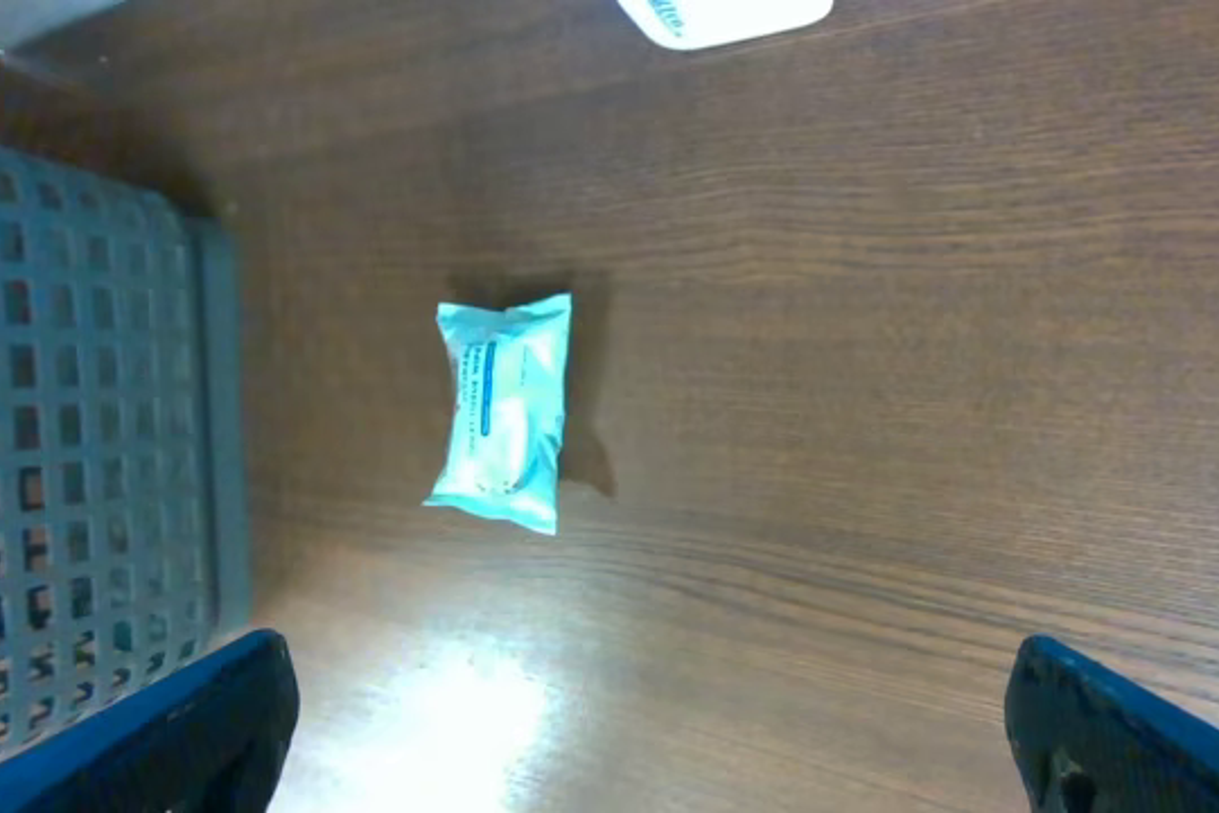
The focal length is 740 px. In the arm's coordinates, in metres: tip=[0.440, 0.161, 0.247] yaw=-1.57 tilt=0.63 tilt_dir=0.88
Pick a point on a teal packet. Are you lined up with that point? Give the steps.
Teal packet: pixel (506, 346)
Where the gripper would land if lowered straight down: (937, 462)
Error right in the picture ≈ -0.205 m
Error up in the picture ≈ 0.051 m
Picture right, in the arm's axes = (cos(yaw), sin(yaw)) = (cos(-1.57), sin(-1.57)) = (0.001, -1.000)
Picture up, in the arm's axes = (-sin(yaw), cos(yaw)) = (1.000, 0.001)
Move = error right × picture right + error up × picture up = -0.205 × (0.001, -1.000) + 0.051 × (1.000, 0.001) = (0.051, 0.205) m
Target = tip + move = (0.440, 0.161) + (0.051, 0.205) = (0.491, 0.366) m
Length of the move = √(0.051² + 0.205²) = 0.211 m
Lined up (within 0.02 m)? 0.211 ≥ 0.02, so no
